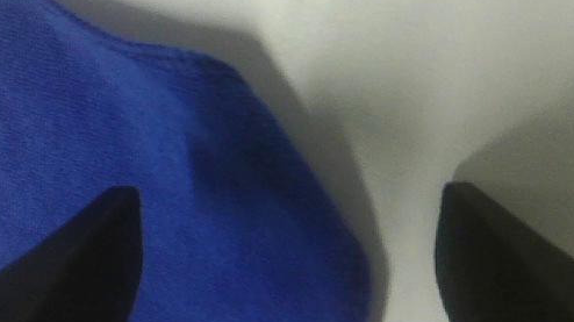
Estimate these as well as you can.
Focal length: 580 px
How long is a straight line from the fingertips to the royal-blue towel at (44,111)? It's 8.1cm.
